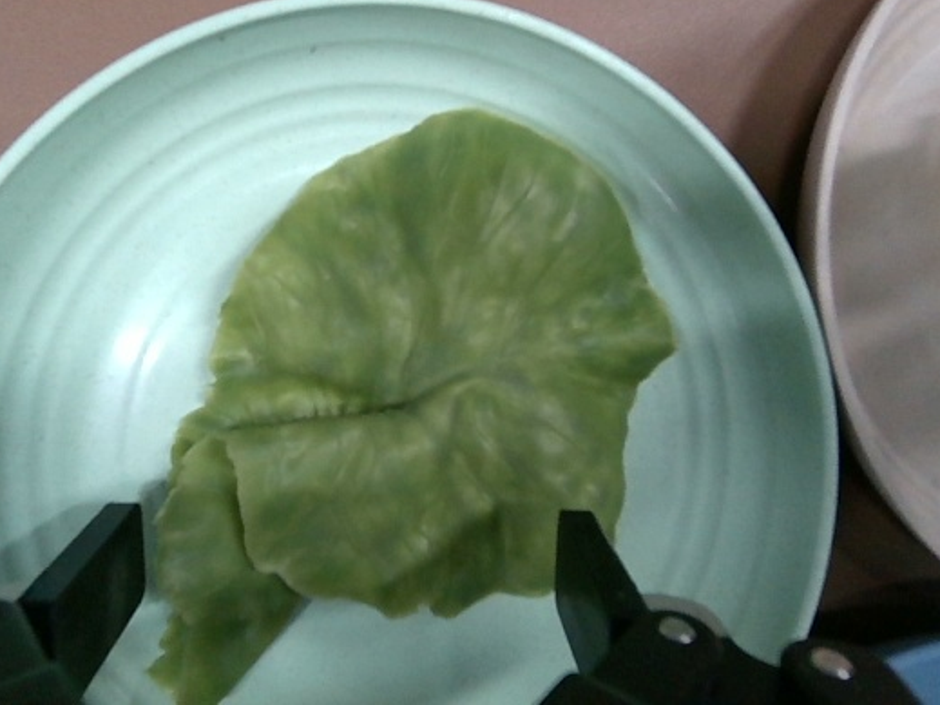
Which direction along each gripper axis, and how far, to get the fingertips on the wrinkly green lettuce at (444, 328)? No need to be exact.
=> 2 cm to the right / 5 cm up / 0 cm back.
